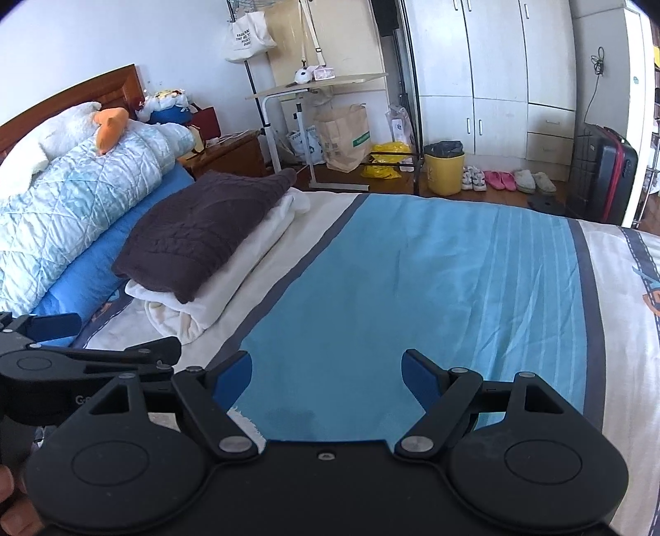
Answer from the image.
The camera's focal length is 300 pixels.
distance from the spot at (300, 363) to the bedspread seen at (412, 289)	202 mm
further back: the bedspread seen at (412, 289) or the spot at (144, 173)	the spot at (144, 173)
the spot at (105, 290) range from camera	580 mm
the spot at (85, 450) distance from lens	44 mm
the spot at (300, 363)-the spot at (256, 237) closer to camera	the spot at (300, 363)
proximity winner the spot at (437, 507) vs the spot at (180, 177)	the spot at (437, 507)
